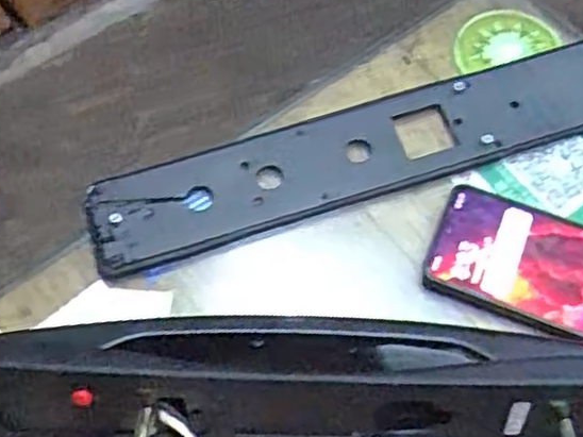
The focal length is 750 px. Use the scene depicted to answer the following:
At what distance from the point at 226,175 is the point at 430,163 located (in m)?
0.15

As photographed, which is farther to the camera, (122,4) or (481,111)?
(122,4)

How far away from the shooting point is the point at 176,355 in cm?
41.6

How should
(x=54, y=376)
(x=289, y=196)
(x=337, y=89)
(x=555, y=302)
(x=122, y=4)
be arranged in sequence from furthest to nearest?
(x=122, y=4) > (x=337, y=89) > (x=289, y=196) > (x=555, y=302) > (x=54, y=376)

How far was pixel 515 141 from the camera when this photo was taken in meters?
0.56

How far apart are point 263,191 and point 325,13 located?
1516mm

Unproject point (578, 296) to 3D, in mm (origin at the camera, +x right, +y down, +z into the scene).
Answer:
(187, 51, 485)

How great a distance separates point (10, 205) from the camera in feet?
5.27

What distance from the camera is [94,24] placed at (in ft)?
6.05

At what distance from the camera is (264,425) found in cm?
42.0

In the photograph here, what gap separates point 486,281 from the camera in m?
0.49

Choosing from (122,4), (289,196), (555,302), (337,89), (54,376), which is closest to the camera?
(54,376)

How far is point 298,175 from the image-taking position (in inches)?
21.31

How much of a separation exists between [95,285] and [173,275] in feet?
0.17

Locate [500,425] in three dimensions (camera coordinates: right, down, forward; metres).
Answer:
(0.118, 0.117, 0.418)

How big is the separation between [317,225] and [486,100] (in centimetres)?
17.1

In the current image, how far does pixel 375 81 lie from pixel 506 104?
104 millimetres

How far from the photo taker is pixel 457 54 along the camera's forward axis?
1.992ft

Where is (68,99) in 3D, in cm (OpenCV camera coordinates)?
(-49.9, -26.7, 169.0)

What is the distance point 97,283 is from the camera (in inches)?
19.89

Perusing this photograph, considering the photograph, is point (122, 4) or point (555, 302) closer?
point (555, 302)

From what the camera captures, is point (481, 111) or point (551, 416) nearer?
point (551, 416)

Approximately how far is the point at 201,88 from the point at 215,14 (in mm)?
301
